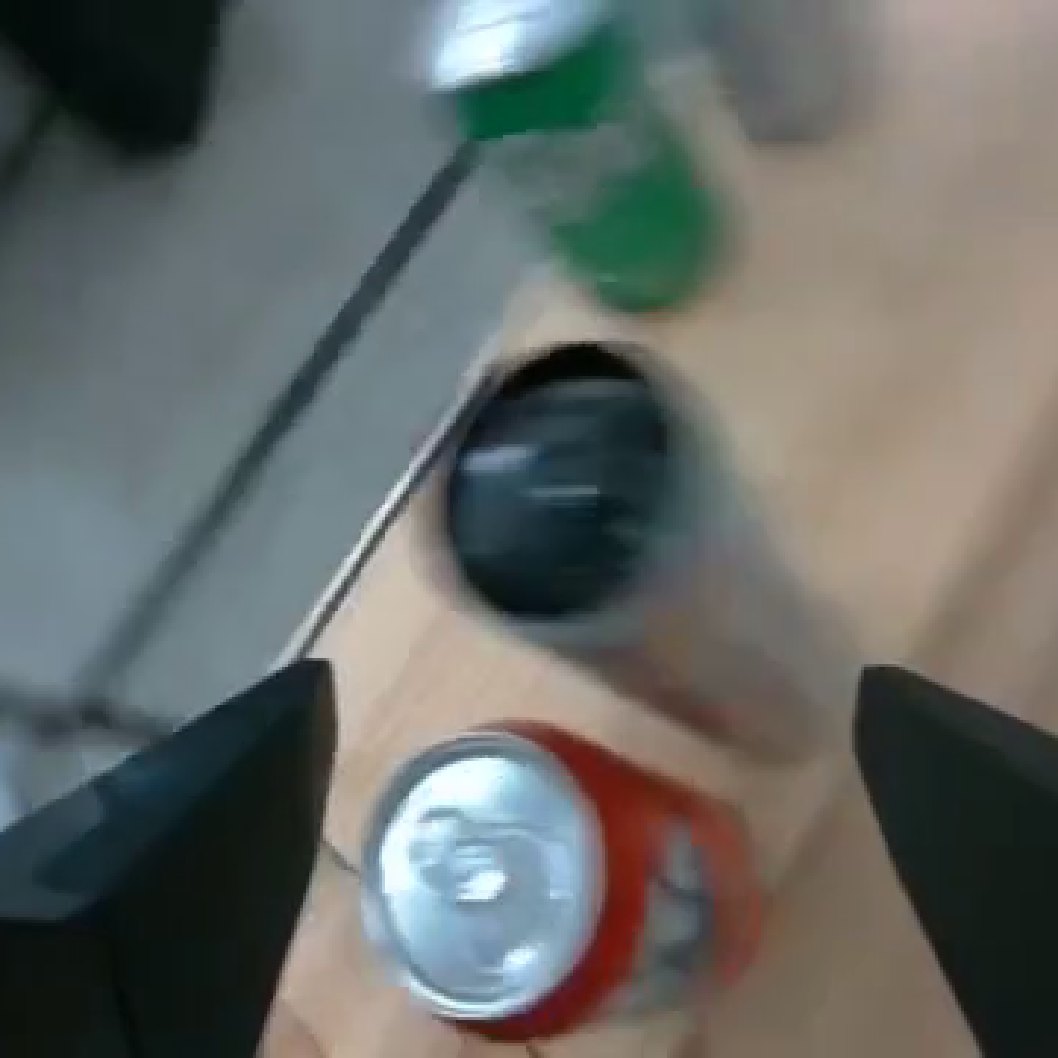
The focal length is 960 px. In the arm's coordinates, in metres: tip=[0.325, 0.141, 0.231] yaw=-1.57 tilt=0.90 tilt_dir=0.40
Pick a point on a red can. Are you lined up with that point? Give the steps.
Red can: pixel (565, 894)
Where the gripper would land if lowered vertically: (853, 880)
Offset right in the picture ≈ -0.036 m
Offset up in the picture ≈ -0.013 m
Picture right, in the arm's axes = (cos(yaw), sin(yaw)) = (cos(-1.57), sin(-1.57)) = (0.001, -1.000)
Picture up, in the arm's axes = (-sin(yaw), cos(yaw)) = (1.000, 0.001)
Move = offset right × picture right + offset up × picture up = -0.036 × (0.001, -1.000) + (-0.013) × (1.000, 0.001) = (-0.013, 0.036) m
New position = tip + move = (0.325, 0.141) + (-0.013, 0.036) = (0.312, 0.177) m
Distance to move = √((-0.013)² + 0.036²) = 0.038 m
Lined up (within 0.02 m)? 0.038 ≥ 0.02, so no
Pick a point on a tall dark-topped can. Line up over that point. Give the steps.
Tall dark-topped can: pixel (609, 553)
Where the gripper would land if lowered vertically: (853, 880)
Offset right in the picture ≈ -0.011 m
Offset up in the picture ≈ 0.037 m
Picture right, in the arm's axes = (cos(yaw), sin(yaw)) = (cos(-1.57), sin(-1.57)) = (0.001, -1.000)
Picture up, in the arm's axes = (-sin(yaw), cos(yaw)) = (1.000, 0.001)
Move = offset right × picture right + offset up × picture up = -0.011 × (0.001, -1.000) + 0.037 × (1.000, 0.001) = (0.037, 0.011) m
New position = tip + move = (0.325, 0.141) + (0.037, 0.011) = (0.362, 0.152) m
Distance to move = √(0.037² + 0.011²) = 0.039 m
Lined up already (within 0.02 m)? 0.039 ≥ 0.02, so no
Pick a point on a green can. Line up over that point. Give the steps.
Green can: pixel (539, 74)
Where the gripper would land if lowered vertically: (853, 880)
Offset right in the picture ≈ -0.035 m
Offset up in the picture ≈ 0.201 m
Picture right, in the arm's axes = (cos(yaw), sin(yaw)) = (cos(-1.57), sin(-1.57)) = (0.001, -1.000)
Picture up, in the arm's axes = (-sin(yaw), cos(yaw)) = (1.000, 0.001)
Move = offset right × picture right + offset up × picture up = -0.035 × (0.001, -1.000) + 0.201 × (1.000, 0.001) = (0.201, 0.035) m
New position = tip + move = (0.325, 0.141) + (0.201, 0.035) = (0.526, 0.176) m
Distance to move = √(0.201² + 0.035²) = 0.204 m
Lined up already (within 0.02 m)? 0.204 ≥ 0.02, so no
